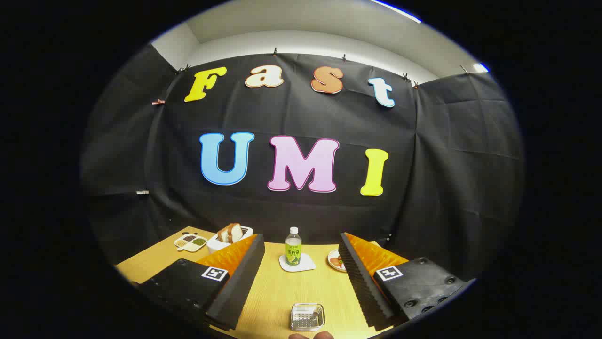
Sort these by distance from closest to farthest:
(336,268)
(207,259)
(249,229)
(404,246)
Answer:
1. (207,259)
2. (336,268)
3. (249,229)
4. (404,246)

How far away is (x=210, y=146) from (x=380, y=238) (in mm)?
1202

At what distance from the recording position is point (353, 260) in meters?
0.091

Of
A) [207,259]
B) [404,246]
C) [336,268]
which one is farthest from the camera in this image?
[404,246]

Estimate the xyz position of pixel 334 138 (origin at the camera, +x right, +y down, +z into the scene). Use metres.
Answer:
(0.149, -0.219, 0.754)

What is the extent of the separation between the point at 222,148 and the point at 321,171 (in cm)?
54.4

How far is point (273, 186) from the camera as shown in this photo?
2.484 ft

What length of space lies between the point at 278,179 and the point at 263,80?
0.656 m

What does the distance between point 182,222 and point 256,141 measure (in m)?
0.803

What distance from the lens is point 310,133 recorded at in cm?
74.5

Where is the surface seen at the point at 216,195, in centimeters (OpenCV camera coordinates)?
(-48.7, 12.6, 74.5)

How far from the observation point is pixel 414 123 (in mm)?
780

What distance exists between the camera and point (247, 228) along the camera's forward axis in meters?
0.570

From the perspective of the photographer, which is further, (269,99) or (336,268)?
(269,99)

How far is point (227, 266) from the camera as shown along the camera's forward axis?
74 mm

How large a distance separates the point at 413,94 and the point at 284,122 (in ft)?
3.188

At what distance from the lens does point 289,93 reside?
0.717m

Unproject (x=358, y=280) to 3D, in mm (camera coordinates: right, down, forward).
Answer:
(34, 77, 72)

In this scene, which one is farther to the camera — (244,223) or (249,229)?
(244,223)

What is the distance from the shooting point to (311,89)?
719 mm

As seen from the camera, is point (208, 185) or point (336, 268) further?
point (208, 185)

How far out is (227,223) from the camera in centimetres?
76.3

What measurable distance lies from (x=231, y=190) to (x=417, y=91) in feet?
4.907
